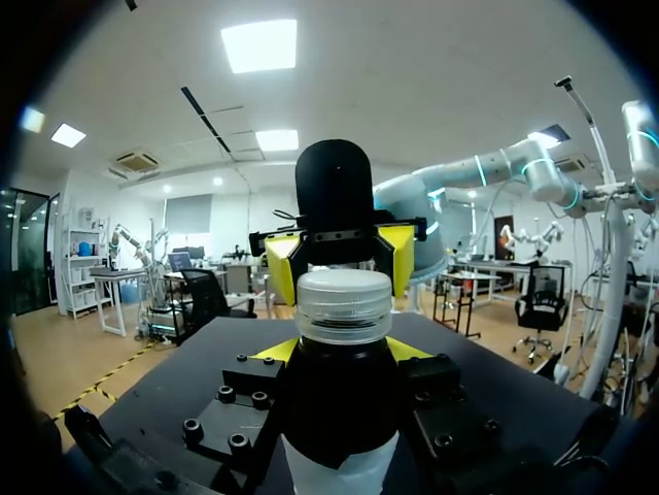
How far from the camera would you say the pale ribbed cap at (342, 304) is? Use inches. 3.1 in.
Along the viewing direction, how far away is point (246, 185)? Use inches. 161.5 in.
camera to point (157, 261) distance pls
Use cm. 214.5 cm.
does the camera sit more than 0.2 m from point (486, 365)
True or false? True.
